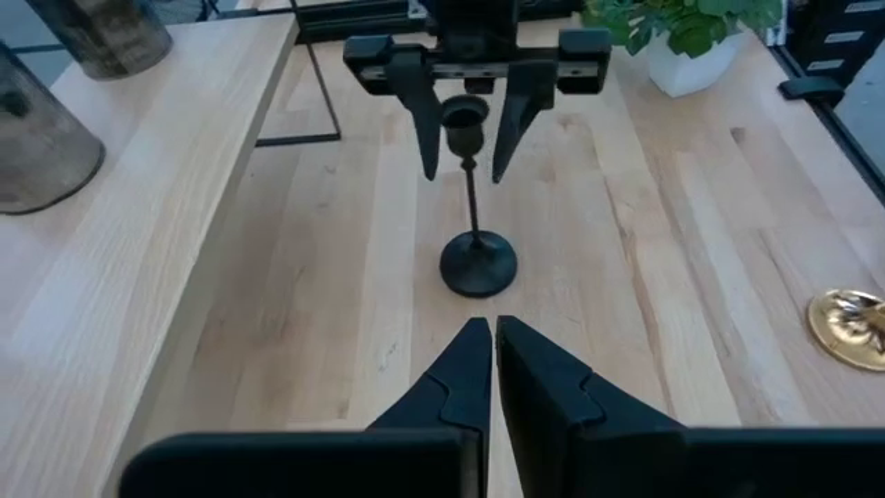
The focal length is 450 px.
From fingertips to the black holder near (477, 260), what's the distance?
~28.2 cm
From fingertips to the grey candle jar near (50, 150), what's the distance?
~31.7 cm
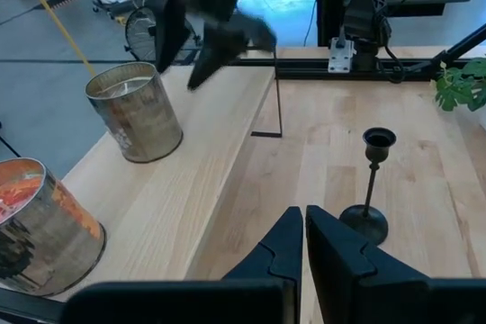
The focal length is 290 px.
From fingertips to the black candle stick holder near (364, 219), what's the distance?
~32.6 cm
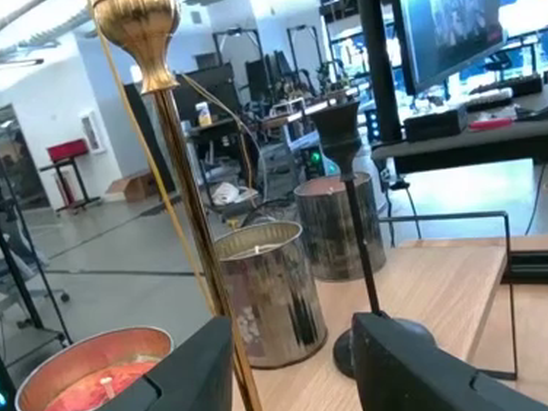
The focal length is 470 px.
From fingertips to the gold stem near (209, 255), what's the distance?
~5.1 cm
